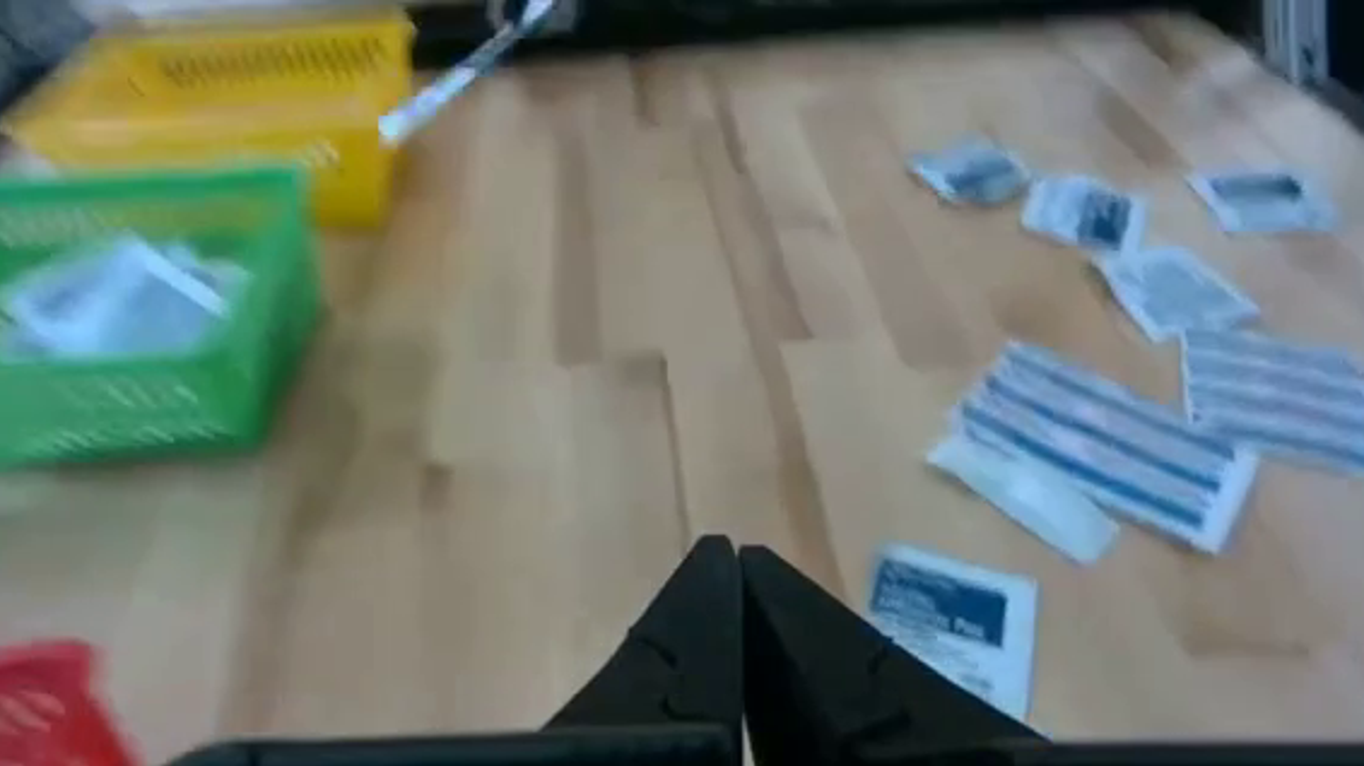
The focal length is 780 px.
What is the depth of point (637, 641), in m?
0.075
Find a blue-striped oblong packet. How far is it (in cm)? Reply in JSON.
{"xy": [1167, 473], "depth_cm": 25.2}
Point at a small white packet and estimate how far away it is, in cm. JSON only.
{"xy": [1083, 213], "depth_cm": 35.0}
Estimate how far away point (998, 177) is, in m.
0.373
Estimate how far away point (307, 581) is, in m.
0.240
